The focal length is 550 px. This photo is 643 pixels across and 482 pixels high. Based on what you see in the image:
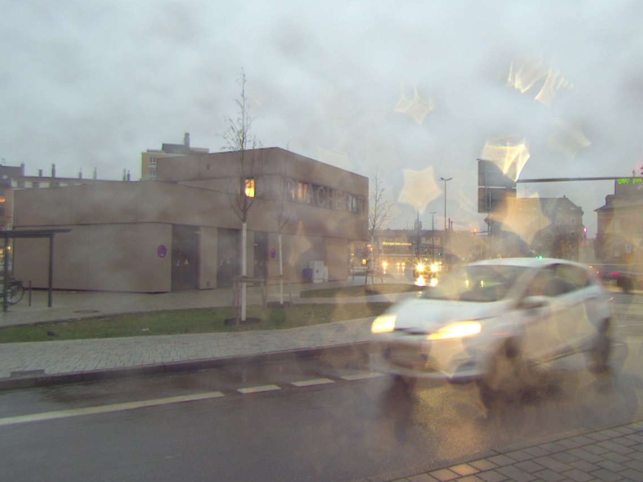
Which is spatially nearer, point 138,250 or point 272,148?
point 138,250

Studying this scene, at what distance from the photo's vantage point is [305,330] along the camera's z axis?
1070 centimetres

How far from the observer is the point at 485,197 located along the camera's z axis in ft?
84.3

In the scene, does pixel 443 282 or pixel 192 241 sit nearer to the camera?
pixel 443 282

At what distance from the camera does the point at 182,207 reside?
82.1 ft

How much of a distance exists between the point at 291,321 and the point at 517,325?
7.17 meters

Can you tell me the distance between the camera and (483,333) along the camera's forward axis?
6.04 metres

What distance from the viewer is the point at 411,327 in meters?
6.61

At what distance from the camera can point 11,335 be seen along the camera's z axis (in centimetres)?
1127

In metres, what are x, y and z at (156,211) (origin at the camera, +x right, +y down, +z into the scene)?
(-6.85, -1.18, 23.69)

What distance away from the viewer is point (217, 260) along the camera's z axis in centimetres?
2777

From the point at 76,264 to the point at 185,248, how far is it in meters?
4.83

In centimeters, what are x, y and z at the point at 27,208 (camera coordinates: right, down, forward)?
(-1381, -148, 2713)

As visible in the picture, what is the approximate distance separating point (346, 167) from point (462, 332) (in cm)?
3395

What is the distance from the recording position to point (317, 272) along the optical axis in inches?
1365

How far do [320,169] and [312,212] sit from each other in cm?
299

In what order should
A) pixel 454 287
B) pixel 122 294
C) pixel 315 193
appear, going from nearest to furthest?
1. pixel 454 287
2. pixel 122 294
3. pixel 315 193

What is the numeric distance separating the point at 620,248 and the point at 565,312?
57.6 m

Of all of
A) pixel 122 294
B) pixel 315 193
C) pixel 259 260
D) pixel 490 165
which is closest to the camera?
pixel 122 294

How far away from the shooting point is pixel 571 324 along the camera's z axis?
6970 millimetres

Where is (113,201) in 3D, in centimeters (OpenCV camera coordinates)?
(-858, -156, 2354)

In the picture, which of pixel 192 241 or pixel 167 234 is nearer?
pixel 167 234

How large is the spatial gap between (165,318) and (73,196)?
42.9 ft
